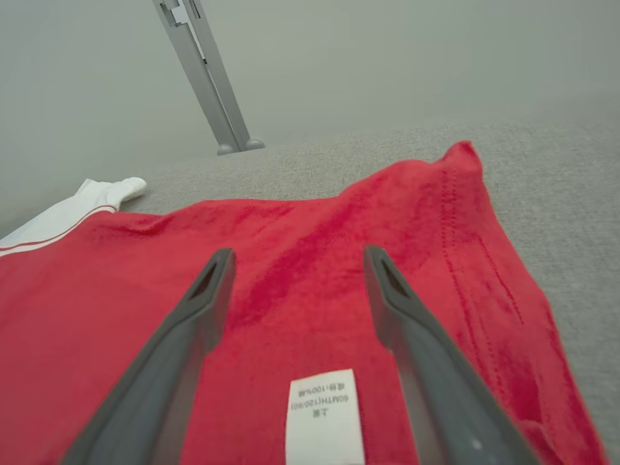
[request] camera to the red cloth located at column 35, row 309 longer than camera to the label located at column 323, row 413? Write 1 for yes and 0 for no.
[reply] 1
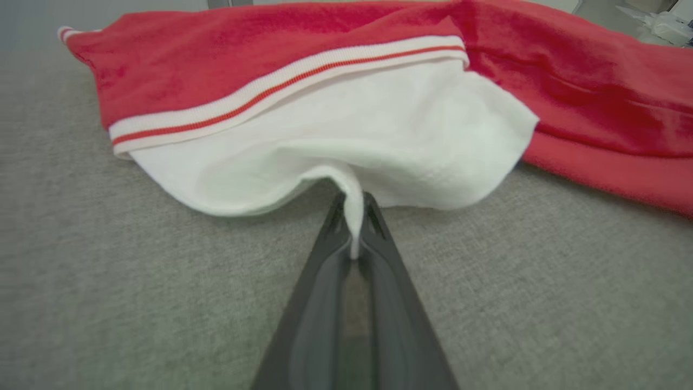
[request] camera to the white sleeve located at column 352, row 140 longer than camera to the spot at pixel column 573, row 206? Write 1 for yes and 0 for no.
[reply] 0
